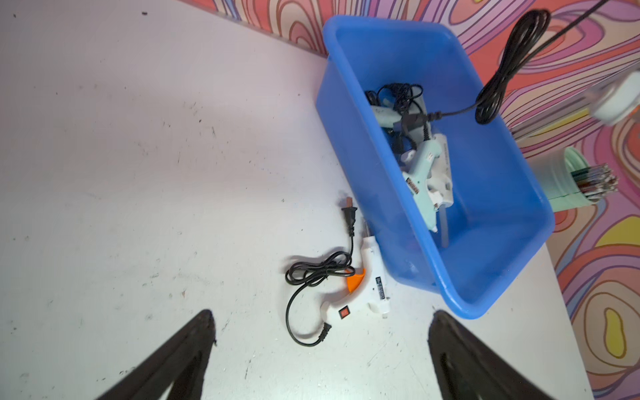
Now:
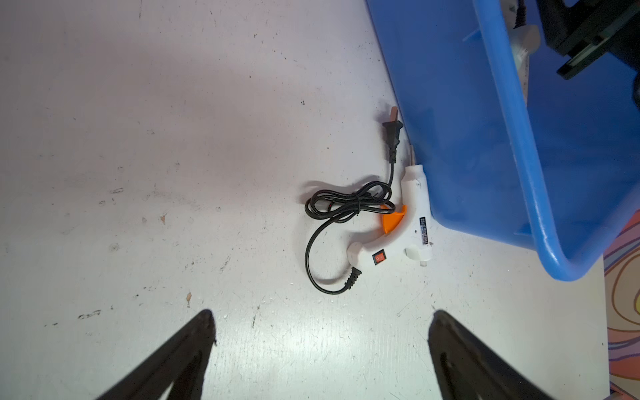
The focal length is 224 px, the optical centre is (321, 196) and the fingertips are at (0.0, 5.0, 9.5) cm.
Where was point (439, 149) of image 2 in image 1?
[386, 223]
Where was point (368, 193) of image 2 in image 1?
[333, 261]
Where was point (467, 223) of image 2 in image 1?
[418, 280]
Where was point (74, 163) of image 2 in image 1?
[130, 259]
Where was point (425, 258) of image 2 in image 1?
[384, 311]
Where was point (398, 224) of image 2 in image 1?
[359, 284]
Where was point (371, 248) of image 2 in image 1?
[337, 305]
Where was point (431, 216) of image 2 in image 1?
[386, 276]
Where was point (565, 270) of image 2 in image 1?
[466, 310]
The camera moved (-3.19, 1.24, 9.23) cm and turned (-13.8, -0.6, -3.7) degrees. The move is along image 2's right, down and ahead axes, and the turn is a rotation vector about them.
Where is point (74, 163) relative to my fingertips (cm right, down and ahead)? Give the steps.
Same point in image 1: (130, 259)
Lens distortion: small
Corrected for the turn = (130, 259) rotated by (13.8, 0.6, 3.7) degrees = (138, 191)
Parallax in x = 138 − 74 = 64 px
Pixels from centre = 138 − 321 = -183 px
Depth = (focal length × move right − pixels from centre × move ahead) / parallax = (224 × (-3.19) − (-183) × 9.23) / 64 = (-714.56 − (-1689.09)) / 64 = 974.53 / 64 = 15.2 cm
Right of the camera = (x − centre x) × depth / focal length = (74 − 321) × 15.2 / 224 = -16.8 cm
Down from the camera = (y − centre y) × depth / focal length = (163 − 196) × 15.2 / 224 = -2.2 cm
From the fingertips = (right, down, depth) − fingertips = (-16.8, -2.2, 15.2) − (0.0, 5.0, 9.5) = (-16.8, -7.2, 5.7) cm
Would the fingertips close on that exact spot? no
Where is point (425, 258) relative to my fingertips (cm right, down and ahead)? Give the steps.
Same point in image 1: (384, 311)
Lens distortion: small
Corrected for the turn = (384, 311) rotated by (13.8, 0.6, 3.7) degrees = (376, 253)
Parallax in x = 376 − 425 = -49 px
Pixels from centre = 376 − 321 = 55 px
Depth = (focal length × move right − pixels from centre × move ahead) / parallax = (224 × (-3.19) − 55 × 9.23) / (-49) = (-714.56 − 507.65) / (-49) = -1222.21 / (-49) = 24.9 cm
Right of the camera ≈ 11.6 cm
Down from the camera ≈ 6.5 cm
From the fingertips = (right, down, depth) − fingertips = (11.6, 6.5, 24.9) − (0.0, 5.0, 9.5) = (11.6, 1.5, 15.4) cm
Would the fingertips close on that exact spot? no
